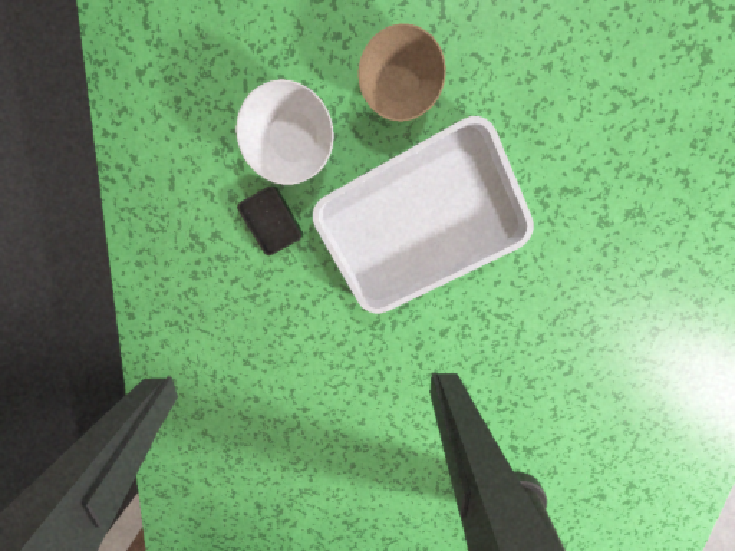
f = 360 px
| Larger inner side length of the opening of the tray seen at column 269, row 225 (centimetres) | 6.9 |
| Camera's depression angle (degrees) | 74 |
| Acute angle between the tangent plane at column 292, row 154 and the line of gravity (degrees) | 88 |
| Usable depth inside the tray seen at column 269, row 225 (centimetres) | 1.0 |
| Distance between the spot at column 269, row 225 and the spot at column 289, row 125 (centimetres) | 12.3 |
